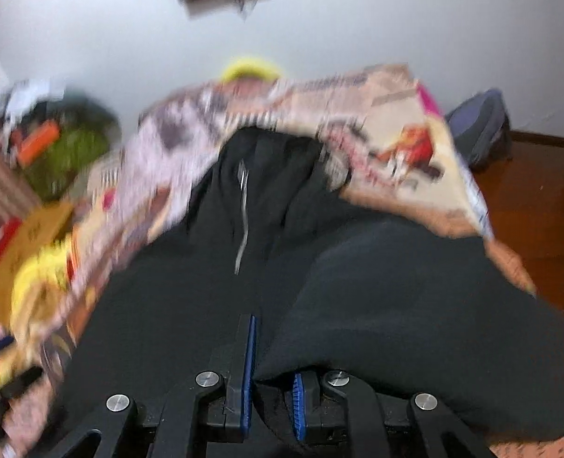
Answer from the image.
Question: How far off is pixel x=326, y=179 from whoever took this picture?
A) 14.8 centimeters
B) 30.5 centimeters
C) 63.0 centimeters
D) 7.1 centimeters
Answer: B

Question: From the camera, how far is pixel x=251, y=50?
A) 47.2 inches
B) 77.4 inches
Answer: A

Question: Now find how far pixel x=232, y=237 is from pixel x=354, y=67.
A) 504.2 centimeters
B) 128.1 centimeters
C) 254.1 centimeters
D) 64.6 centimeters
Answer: B

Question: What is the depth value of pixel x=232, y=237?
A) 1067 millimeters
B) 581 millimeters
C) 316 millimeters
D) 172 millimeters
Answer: C

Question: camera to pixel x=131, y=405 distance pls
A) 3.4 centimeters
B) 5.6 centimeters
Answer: B

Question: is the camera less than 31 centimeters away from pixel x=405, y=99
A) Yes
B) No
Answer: B

